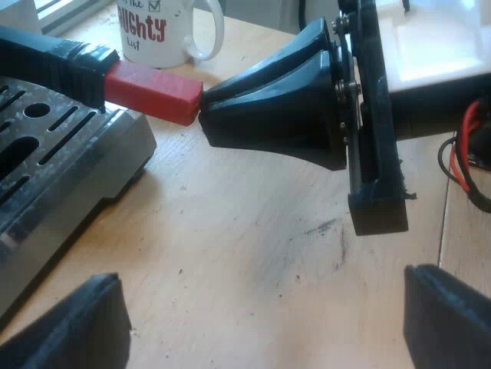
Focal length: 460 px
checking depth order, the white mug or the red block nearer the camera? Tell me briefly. The red block, by the look of it.
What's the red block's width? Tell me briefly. 0.9 inches wide.
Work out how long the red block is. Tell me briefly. 1.8 inches or so.
